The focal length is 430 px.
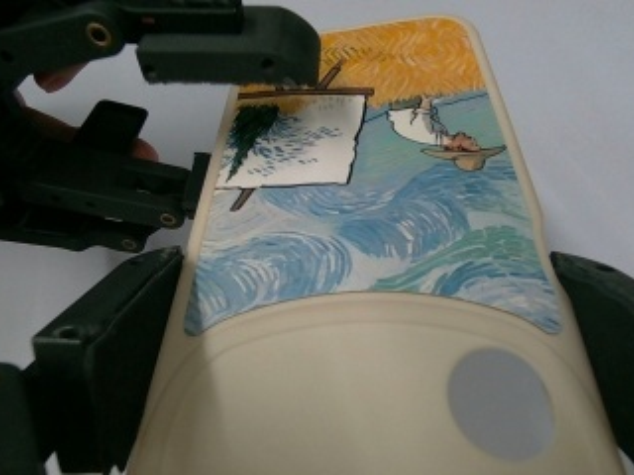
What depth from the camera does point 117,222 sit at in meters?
0.155

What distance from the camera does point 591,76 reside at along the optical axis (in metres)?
0.242

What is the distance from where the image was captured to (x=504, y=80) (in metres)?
0.252

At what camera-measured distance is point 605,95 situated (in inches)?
9.20

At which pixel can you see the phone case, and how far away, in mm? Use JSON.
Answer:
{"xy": [375, 228], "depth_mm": 87}

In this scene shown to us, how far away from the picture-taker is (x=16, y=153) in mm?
135

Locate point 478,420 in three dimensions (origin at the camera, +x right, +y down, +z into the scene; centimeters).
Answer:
(2.6, 2.9, 6.8)

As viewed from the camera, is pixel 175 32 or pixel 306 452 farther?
pixel 175 32

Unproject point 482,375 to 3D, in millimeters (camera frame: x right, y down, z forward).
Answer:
(27, 23, 71)

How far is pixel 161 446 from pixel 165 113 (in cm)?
25.3

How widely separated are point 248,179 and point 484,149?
0.053 metres

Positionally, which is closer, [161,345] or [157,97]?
[161,345]

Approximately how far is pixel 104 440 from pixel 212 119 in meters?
0.235

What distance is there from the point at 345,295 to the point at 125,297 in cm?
3.8

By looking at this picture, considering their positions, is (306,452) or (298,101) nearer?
(306,452)

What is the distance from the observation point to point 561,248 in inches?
7.58

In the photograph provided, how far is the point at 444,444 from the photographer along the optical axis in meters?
0.066

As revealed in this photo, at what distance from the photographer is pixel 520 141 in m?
0.227
